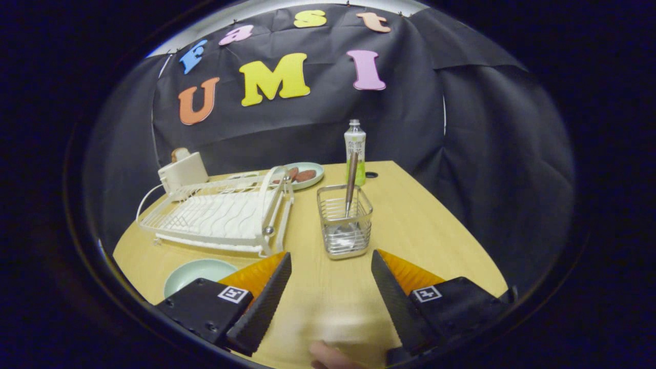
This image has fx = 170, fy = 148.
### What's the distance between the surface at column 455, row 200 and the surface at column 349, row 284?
Approx. 792 mm

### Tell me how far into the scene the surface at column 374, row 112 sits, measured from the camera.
Approx. 684 mm

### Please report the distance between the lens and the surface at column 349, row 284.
Approx. 183 mm

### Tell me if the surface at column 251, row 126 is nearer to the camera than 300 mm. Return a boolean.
False

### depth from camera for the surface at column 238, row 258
Approx. 224 mm

